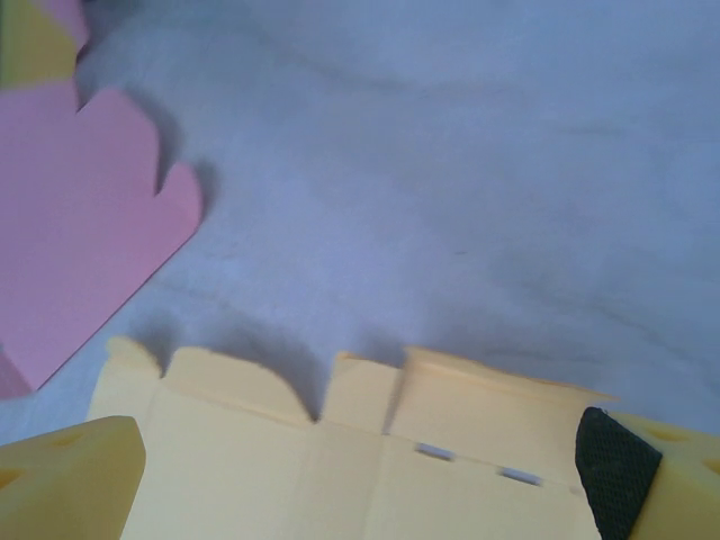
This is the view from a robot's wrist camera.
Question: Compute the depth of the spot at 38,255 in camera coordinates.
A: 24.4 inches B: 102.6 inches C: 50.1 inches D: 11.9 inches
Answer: D

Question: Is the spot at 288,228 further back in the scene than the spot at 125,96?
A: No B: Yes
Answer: A

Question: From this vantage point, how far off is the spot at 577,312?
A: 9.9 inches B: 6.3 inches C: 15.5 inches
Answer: A

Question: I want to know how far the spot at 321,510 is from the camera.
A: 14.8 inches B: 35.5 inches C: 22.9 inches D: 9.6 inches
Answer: D

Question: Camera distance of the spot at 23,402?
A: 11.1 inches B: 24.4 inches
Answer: A

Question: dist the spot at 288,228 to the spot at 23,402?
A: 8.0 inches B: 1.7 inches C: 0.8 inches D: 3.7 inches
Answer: A

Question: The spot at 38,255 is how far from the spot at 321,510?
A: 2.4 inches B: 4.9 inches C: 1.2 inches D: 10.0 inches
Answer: D

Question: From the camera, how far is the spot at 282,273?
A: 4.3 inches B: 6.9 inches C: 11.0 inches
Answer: C

